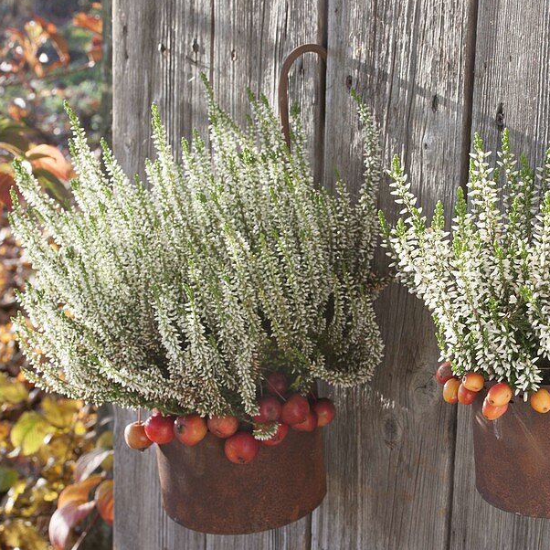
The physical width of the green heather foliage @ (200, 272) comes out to 0.28 m.
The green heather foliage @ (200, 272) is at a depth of 1.03 m.
